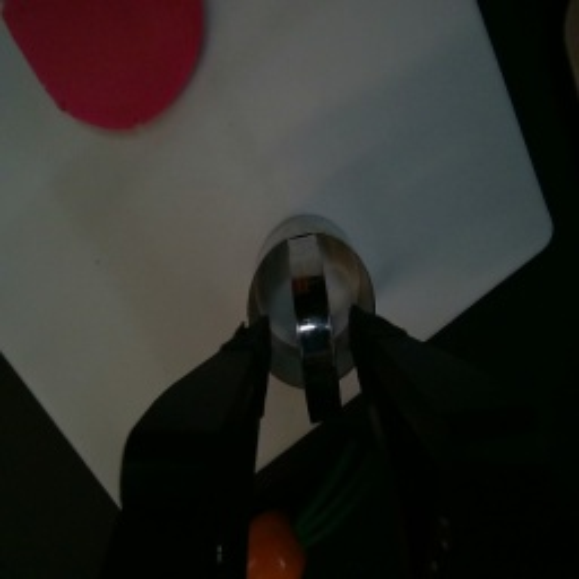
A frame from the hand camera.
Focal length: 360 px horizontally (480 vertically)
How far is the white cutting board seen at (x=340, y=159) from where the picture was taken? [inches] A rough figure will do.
Roughly 8 inches.

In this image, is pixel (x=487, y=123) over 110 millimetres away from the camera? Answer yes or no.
Yes.

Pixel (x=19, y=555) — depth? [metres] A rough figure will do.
I'd estimate 0.25 metres.

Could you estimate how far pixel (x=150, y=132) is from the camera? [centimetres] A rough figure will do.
That's 20 centimetres.

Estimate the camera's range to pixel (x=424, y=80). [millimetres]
I'd say 190 millimetres.

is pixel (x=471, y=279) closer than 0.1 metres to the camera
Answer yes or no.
No.

